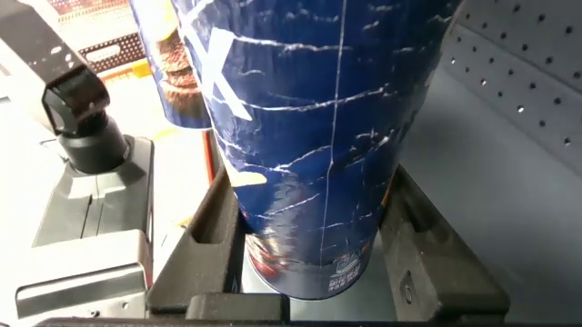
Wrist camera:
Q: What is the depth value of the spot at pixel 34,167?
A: 0.518 m
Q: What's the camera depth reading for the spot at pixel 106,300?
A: 0.368 m
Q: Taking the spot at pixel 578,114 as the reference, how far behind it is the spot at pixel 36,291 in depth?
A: 0.116 m
